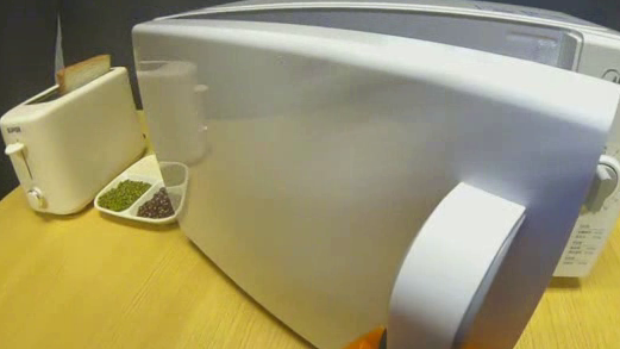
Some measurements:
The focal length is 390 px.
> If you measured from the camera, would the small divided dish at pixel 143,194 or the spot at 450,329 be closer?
spot at 450,329
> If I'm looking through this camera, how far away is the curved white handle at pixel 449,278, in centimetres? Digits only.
9.2
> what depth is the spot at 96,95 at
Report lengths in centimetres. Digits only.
49.2
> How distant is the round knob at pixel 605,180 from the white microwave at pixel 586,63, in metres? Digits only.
0.095
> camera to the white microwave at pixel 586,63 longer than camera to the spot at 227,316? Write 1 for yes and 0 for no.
0
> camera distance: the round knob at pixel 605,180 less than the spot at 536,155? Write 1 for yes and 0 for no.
0
